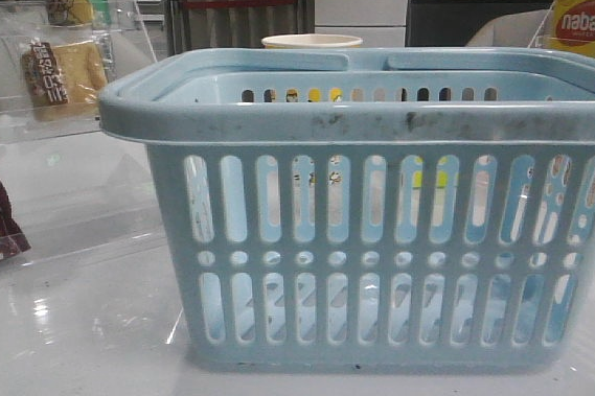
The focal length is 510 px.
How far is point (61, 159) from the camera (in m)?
0.76
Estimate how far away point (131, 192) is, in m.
0.64
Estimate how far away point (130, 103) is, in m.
0.25
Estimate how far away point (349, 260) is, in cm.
29.7
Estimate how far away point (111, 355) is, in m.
0.36
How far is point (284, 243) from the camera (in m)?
0.29
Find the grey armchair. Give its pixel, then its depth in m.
(519, 27), 1.636 m
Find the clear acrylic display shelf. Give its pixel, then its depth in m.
(64, 184), 0.668 m
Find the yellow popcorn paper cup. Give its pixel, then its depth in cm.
(310, 41), 68.0 cm
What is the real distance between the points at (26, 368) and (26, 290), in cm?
10.6
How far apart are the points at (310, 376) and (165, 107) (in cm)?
19.6
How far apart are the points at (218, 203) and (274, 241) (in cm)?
3.9
